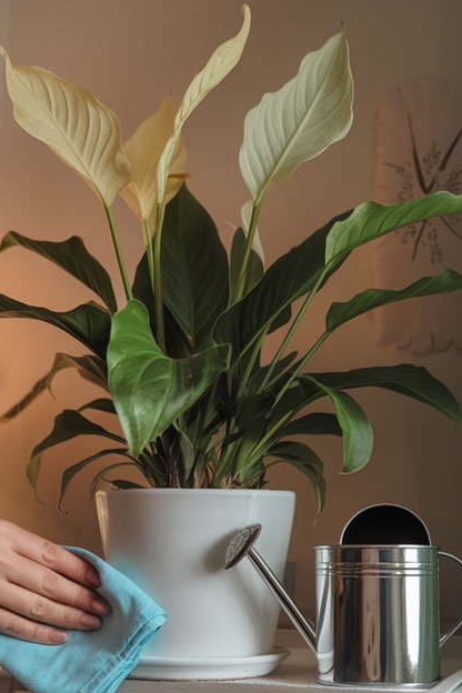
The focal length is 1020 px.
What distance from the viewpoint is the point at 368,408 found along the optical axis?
1.23 m

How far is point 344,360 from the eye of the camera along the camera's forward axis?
49.2 inches

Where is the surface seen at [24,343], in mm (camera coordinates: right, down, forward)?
(-301, -4, 1478)

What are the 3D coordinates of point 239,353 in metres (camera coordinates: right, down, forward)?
(0.01, 0.01, 0.92)

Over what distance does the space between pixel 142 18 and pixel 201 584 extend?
3.03 ft

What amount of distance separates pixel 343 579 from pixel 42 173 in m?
0.90

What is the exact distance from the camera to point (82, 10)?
1.52 m

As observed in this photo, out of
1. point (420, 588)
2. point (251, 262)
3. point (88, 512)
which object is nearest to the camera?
point (420, 588)

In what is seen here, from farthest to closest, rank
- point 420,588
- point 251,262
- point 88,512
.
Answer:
point 88,512 > point 251,262 > point 420,588

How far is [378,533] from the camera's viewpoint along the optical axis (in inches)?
35.7

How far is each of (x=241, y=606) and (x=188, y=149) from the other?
2.40 ft

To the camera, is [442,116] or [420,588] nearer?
[420,588]

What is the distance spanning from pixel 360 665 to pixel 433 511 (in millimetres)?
402

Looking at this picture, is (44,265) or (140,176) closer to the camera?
(140,176)

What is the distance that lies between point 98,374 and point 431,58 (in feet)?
2.01

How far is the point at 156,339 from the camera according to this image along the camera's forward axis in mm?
959

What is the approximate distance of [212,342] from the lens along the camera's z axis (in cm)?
89

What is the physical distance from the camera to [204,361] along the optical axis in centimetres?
79

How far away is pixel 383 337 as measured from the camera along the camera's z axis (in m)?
1.23

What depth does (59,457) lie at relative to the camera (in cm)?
139

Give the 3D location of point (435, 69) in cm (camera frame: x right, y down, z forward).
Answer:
(25, -34, 127)

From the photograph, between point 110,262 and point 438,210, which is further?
point 110,262

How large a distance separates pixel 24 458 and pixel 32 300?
231 millimetres
